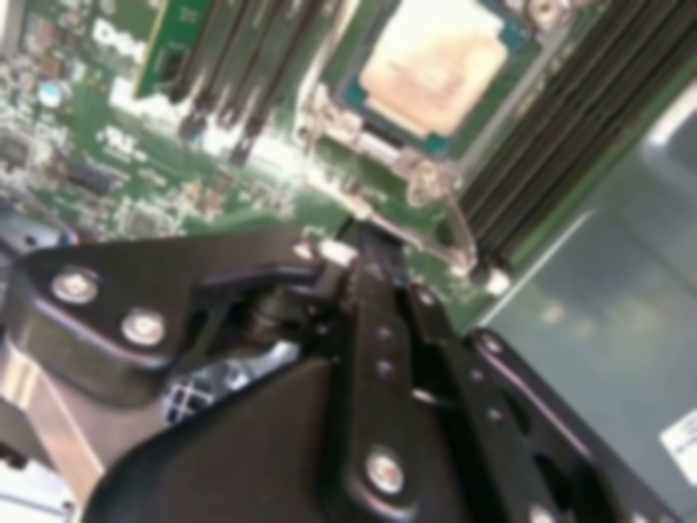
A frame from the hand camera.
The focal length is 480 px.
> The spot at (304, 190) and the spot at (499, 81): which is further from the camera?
the spot at (304, 190)
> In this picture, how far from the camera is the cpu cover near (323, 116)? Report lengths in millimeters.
around 183 mm
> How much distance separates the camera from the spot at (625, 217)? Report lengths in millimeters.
around 186 mm
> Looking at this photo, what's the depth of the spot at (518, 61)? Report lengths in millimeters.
around 175 mm
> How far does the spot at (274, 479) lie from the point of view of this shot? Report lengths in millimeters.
around 61 mm
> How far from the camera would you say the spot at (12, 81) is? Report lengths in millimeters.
around 179 mm
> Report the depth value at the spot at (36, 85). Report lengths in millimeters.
around 180 mm
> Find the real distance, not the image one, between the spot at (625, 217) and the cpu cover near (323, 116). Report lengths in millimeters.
around 124 mm
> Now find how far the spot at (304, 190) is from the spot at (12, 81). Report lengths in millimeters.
around 120 mm
